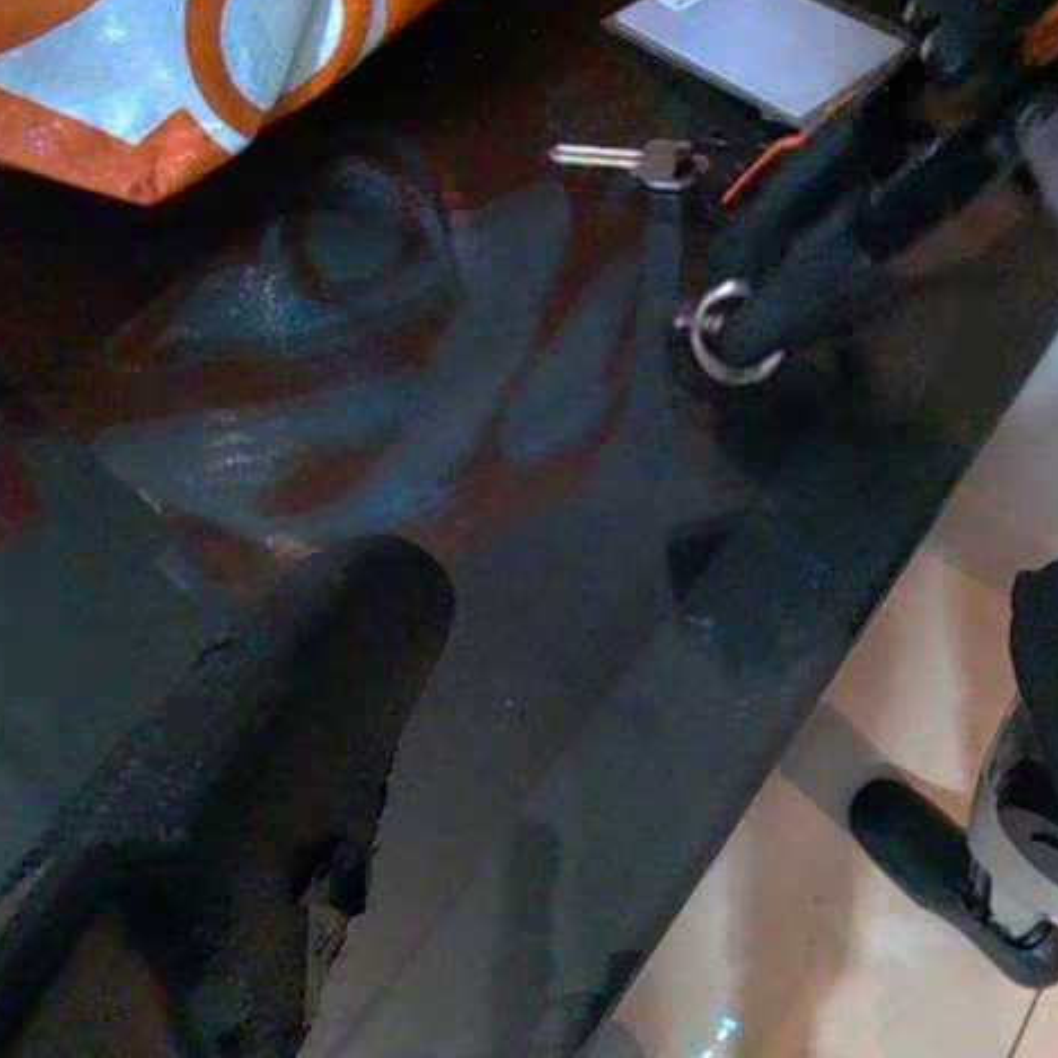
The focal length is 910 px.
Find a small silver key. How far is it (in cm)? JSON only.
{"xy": [668, 165], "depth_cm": 26.3}
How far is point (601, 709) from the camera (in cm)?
20.6
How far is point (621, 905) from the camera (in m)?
0.189
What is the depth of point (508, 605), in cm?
21.5
